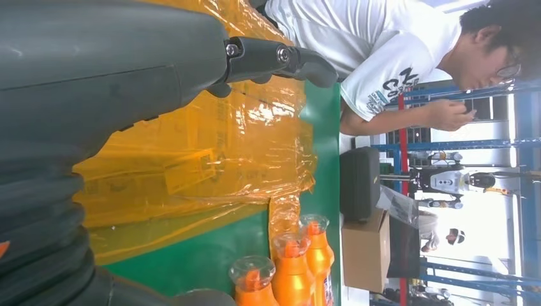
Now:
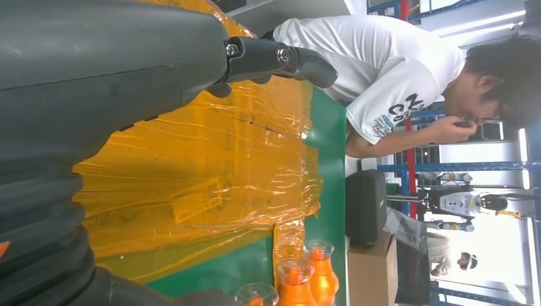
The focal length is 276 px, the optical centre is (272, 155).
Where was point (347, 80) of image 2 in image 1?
[341, 55]
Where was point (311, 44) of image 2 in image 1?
[304, 18]
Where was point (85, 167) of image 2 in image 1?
hidden
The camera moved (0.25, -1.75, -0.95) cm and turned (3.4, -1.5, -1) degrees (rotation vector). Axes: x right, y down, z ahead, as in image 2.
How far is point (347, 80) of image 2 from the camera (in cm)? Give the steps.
Same point in image 1: (341, 55)
Lens distortion: small
Corrected for the turn = (341, 55) rotated by (-3.4, 1.5, 1) degrees = (349, 74)
Parallax in y = 74 - 80 = -6 px, too small to triangulate
Estimated depth ~ 88.5 cm
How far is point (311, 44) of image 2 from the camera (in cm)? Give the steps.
Same point in image 1: (304, 18)
Lens distortion: small
Corrected for the turn = (304, 18) rotated by (-3.4, 1.5, 1) degrees = (313, 38)
Parallax in y = 38 - 44 = -6 px, too small to triangulate
Estimated depth ~ 91.1 cm
